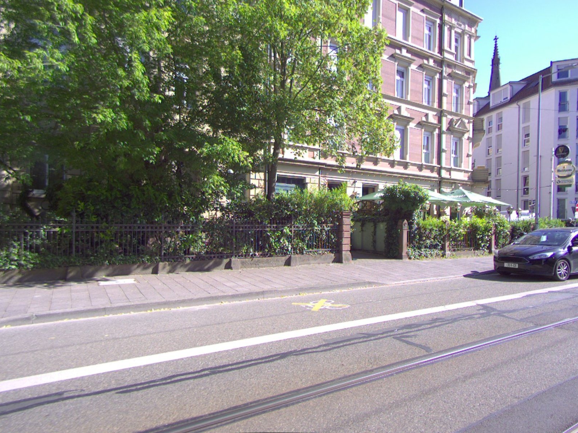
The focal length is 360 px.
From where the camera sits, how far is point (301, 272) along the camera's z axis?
31.0 ft

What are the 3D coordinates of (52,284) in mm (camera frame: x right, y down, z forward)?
(-4867, 1352, 7146)

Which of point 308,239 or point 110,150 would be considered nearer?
point 110,150

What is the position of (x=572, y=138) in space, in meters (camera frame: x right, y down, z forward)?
(29.15, -7.74, 37.84)

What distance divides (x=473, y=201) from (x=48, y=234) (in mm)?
22808

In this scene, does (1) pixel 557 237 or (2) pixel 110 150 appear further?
(1) pixel 557 237

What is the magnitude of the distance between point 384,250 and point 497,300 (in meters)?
6.79

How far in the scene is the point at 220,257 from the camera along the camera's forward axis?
9.80 m

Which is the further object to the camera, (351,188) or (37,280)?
(351,188)

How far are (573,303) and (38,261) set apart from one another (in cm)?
1083

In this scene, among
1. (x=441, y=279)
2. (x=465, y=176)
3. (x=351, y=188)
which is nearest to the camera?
(x=441, y=279)

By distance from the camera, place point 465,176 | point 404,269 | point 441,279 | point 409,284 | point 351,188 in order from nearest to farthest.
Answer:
1. point 409,284
2. point 441,279
3. point 404,269
4. point 351,188
5. point 465,176

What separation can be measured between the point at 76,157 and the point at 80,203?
3.52 ft

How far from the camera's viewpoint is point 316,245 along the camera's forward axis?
11940 millimetres

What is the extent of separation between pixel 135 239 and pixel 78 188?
5.93 ft

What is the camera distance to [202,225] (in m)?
9.50

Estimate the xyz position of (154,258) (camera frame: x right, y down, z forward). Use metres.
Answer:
(-3.39, 1.03, 8.86)

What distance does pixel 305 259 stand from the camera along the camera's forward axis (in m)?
11.3

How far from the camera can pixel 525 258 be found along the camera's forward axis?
1065cm

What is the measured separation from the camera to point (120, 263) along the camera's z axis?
27.5ft

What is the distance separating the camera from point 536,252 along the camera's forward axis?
10.5 metres

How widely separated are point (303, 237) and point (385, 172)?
1210cm

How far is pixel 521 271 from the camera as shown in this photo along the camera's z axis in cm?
1168
